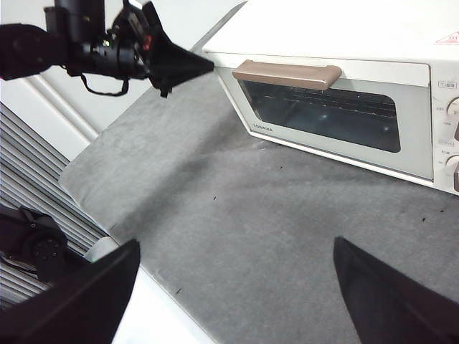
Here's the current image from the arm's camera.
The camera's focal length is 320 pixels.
(1) What distance along the pointing axis separates the jaws from the handle seen at (x=305, y=77)?
Solution: about 9.5 inches
(2) What planar move lines the claw up with the handle seen at (x=305, y=77), no forward motion?
Solution: 2.8 inches right; 1.6 inches up
